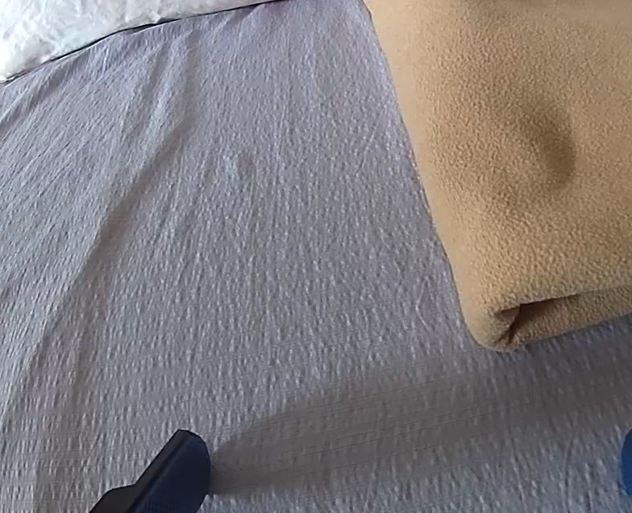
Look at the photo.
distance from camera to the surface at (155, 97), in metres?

0.231 m

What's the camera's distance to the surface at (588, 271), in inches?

3.6 in

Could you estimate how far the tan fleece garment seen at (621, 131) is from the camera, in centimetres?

10.8 cm

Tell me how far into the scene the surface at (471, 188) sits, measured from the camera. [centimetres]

10.5 cm

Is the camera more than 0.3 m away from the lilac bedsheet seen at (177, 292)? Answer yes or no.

no

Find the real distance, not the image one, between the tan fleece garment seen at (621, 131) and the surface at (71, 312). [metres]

0.173 m

